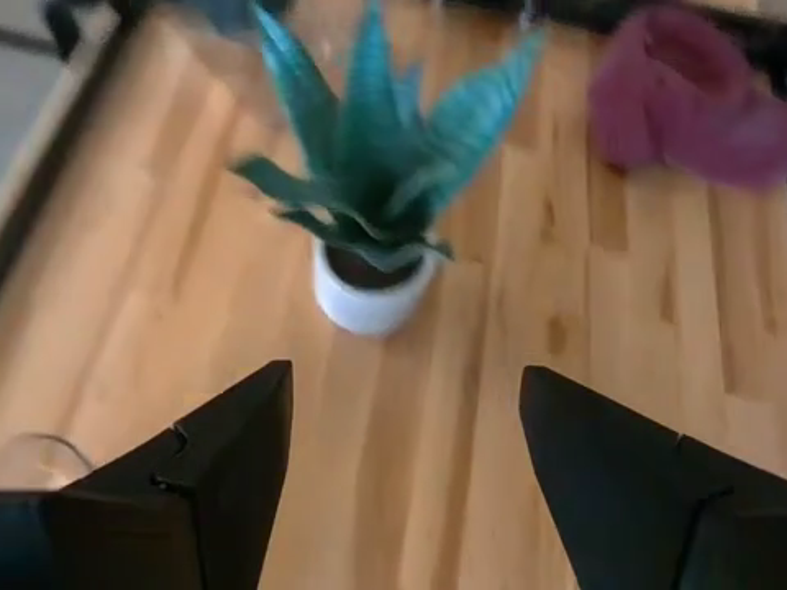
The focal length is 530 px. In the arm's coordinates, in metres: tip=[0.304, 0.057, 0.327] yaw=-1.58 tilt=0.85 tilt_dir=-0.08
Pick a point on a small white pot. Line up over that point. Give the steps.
Small white pot: pixel (369, 312)
Spot straight below the gripper: (349, 535)
Offset right in the image ≈ 0.011 m
Offset up in the image ≈ 0.160 m
Image right, in the arm's axes = (cos(yaw), sin(yaw)) = (cos(-1.58), sin(-1.58)) = (-0.009, -1.000)
Image up, in the arm's axes = (-sin(yaw), cos(yaw)) = (1.000, -0.009)
Move = offset right · image right + offset up · image up = 0.011 · (-0.009, -1.000) + 0.160 · (1.000, -0.009) = (0.160, -0.012) m
Goal = tip + move = (0.304, 0.057) + (0.160, -0.012) = (0.464, 0.045) m
Distance to move = √(0.160² + (-0.012)²) = 0.160 m
Lined up to begin with (within 0.02 m)? 0.160 ≥ 0.02, so no
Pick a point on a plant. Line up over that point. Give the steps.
Plant: pixel (394, 161)
Spot straight below the gripper: (349, 535)
Offset right in the image ≈ 0.016 m
Offset up in the image ≈ 0.203 m
Image right, in the arm's axes = (cos(yaw), sin(yaw)) = (cos(-1.58), sin(-1.58)) = (-0.009, -1.000)
Image up, in the arm's axes = (-sin(yaw), cos(yaw)) = (1.000, -0.009)
Move = offset right · image right + offset up · image up = 0.016 · (-0.009, -1.000) + 0.203 · (1.000, -0.009) = (0.203, -0.018) m
Goal = tip + move = (0.304, 0.057) + (0.203, -0.018) = (0.507, 0.039) m
Distance to move = √(0.203² + (-0.018)²) = 0.204 m
Lined up to begin with (within 0.02 m)? 0.204 ≥ 0.02, so no
